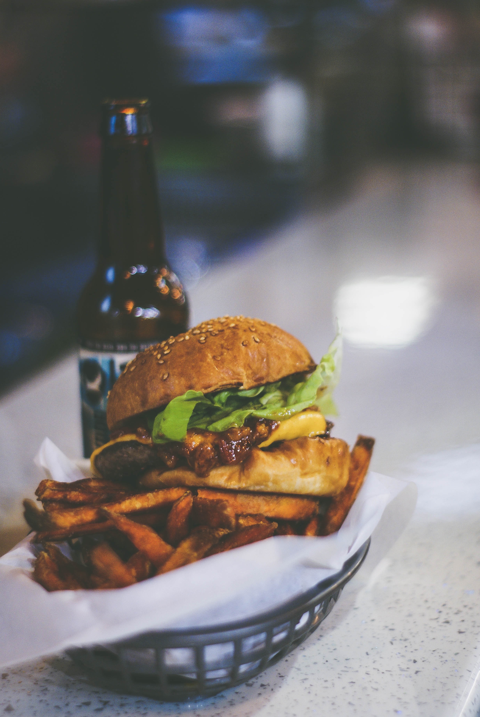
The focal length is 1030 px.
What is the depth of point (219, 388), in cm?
50.3
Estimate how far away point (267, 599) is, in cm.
42.9
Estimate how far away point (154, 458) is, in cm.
51.5
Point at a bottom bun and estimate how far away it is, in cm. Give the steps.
Location: (272, 470)
Edges: (140, 482), (349, 463)
Size in pixels = √((349 - 140)² + (482 - 463)²) = 210 px
True size ≈ 10.1 cm
Distance = focal length · true size / size in pixels = 1030 · 10.1 / 210 = 49.5 cm
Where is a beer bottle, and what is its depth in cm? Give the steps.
Location: (123, 268)
Edges: (103, 443), (143, 99)
Size in pixels = √((143 - 103)² + (443 - 99)²) = 346 px
True size ≈ 21.0 cm
Distance = focal length · true size / size in pixels = 1030 · 21.0 / 346 = 62.5 cm
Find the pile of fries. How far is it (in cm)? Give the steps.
Location: (167, 525)
Edges: (38, 542), (353, 499)
Size in pixels = √((353 - 38)² + (542 - 499)²) = 318 px
True size ≈ 14.6 cm
Distance = focal length · true size / size in pixels = 1030 · 14.6 / 318 = 47.3 cm
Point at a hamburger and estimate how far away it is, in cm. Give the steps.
Location: (227, 413)
Edges: (108, 415), (332, 411)
Size in pixels = √((332 - 108)² + (415 - 411)²) = 224 px
True size ≈ 11.2 cm
Distance = focal length · true size / size in pixels = 1030 · 11.2 / 224 = 51.5 cm
